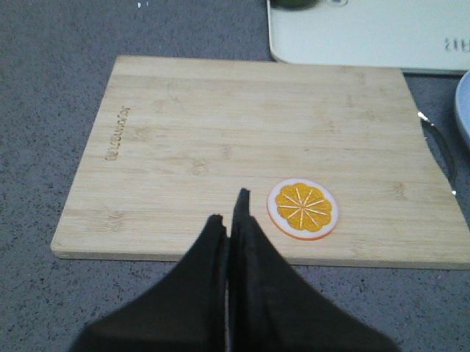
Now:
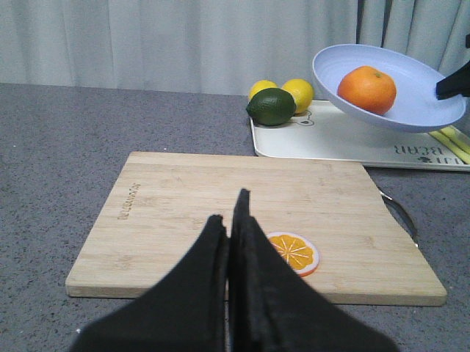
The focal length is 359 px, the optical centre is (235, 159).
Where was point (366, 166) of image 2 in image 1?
[406, 74]
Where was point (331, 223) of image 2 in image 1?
[356, 163]
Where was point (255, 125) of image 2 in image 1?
[272, 5]
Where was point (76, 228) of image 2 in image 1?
[60, 166]
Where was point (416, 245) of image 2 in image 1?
[454, 193]
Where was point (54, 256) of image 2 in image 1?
[38, 205]
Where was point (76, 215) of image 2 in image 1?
[59, 149]
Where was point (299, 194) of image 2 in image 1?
[321, 121]
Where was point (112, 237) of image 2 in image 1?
[100, 186]
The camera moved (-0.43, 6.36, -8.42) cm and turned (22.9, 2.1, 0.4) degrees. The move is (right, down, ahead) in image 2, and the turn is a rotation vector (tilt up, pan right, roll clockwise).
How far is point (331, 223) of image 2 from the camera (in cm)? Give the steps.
Match in image 1: (356, 163)
Lens distortion: small
Corrected for the turn = (356, 163) rotated by (-22.9, -2.1, -0.4) degrees = (352, 313)
Shift in y = 313 - 223 = 90 px
Pixels from centre = 313 - 159 = 154 px
Depth = (focal length * move down - pixels from centre * move ahead) / shift = (359 * 6.36 - 154 * (-8.42)) / 90 = (2283.24 - (-1296.68)) / 90 = 3579.92 / 90 = 39.8 cm
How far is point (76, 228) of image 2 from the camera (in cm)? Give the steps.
Match in image 1: (60, 166)
Lens distortion: small
Corrected for the turn = (60, 166) rotated by (-22.9, -2.1, -0.4) degrees = (26, 322)
Shift in y = 322 - 228 = 94 px
Pixels from centre = 322 - 159 = 163 px
Depth = (focal length * move down - pixels from centre * move ahead) / shift = (359 * 6.36 - 163 * (-8.42)) / 94 = (2283.24 - (-1372.46)) / 94 = 3655.7 / 94 = 38.9 cm
